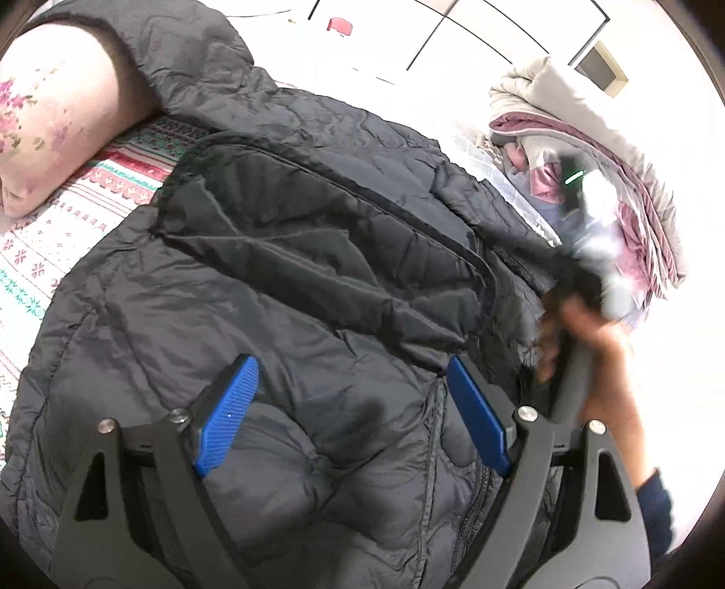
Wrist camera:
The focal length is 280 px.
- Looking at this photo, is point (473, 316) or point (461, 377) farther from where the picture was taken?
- Point (473, 316)
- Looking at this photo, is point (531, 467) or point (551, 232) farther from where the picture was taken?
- Point (551, 232)
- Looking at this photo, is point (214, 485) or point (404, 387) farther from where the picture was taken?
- Point (404, 387)
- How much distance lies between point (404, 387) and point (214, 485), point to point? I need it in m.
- Around 0.122 m
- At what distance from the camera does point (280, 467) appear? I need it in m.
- Around 0.106 m
